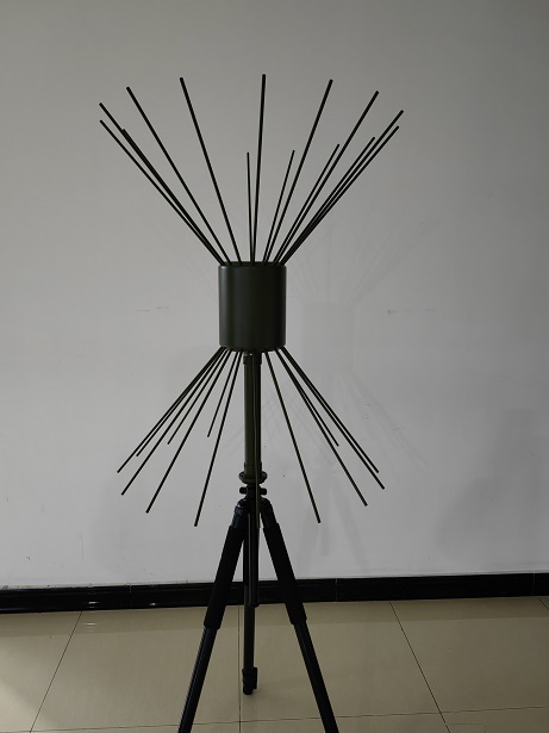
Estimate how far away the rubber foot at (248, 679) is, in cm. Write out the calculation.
Opposite edges: (249, 667), (250, 695)
True size ≈ 8.6 cm
Size in the image = sqrt((250 - 249)^2 + (695 - 667)^2) = 28 px
Focal length ≈ 570 px
Distance from the camera = focal length * true size / size in the image = 570 * 8.6 / 28 = 175.1 cm
